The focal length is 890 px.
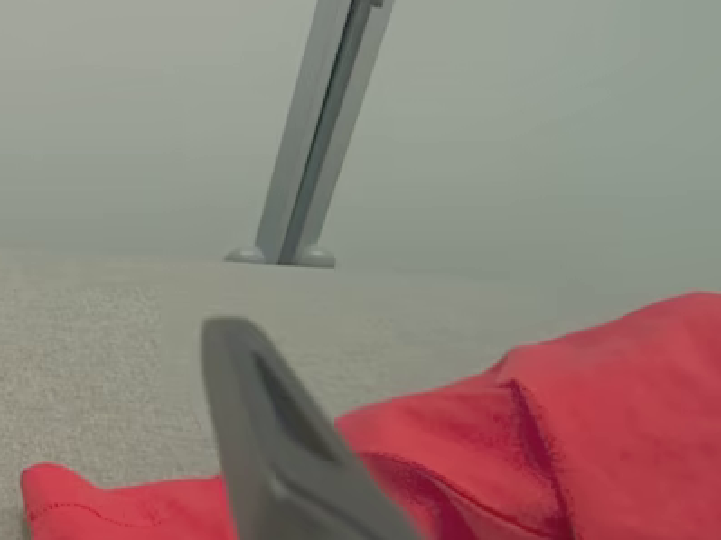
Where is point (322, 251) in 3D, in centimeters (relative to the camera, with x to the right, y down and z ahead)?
(-3.7, -1.7, 89.9)

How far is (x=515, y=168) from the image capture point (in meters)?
0.927

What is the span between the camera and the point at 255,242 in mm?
853

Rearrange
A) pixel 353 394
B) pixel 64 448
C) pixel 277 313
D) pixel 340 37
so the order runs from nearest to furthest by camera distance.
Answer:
pixel 64 448 → pixel 353 394 → pixel 277 313 → pixel 340 37

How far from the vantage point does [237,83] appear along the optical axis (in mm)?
772

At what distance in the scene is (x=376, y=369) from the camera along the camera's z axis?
1.450 feet

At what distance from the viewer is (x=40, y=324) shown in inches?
15.72

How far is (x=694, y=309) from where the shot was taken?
327mm

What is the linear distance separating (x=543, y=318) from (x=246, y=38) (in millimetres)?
349

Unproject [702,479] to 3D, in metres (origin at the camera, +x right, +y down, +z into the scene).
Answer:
(0.084, 0.054, 0.267)

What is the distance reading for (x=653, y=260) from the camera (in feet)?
3.413

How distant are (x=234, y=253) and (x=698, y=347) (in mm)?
580

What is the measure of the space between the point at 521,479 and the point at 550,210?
2.371 feet

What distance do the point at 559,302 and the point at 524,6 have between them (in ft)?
1.161

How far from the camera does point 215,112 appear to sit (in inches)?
30.59

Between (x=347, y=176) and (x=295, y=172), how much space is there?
0.178 feet

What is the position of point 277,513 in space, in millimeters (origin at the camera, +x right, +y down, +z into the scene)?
(-7, 22, 80)

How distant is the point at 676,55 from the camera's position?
3.031 ft

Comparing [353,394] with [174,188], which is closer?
[353,394]

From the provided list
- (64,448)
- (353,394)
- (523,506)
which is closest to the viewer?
(523,506)

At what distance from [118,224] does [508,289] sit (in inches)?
14.19

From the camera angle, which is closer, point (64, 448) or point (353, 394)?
point (64, 448)

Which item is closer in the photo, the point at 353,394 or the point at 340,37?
the point at 353,394
